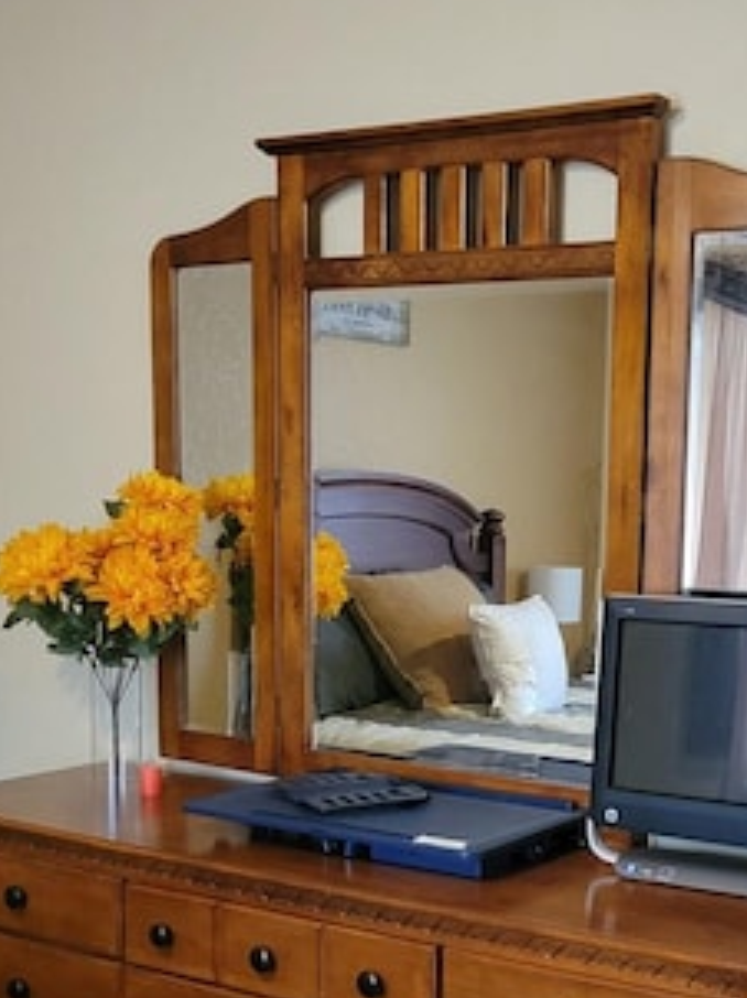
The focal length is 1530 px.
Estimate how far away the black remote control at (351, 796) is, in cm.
245.3
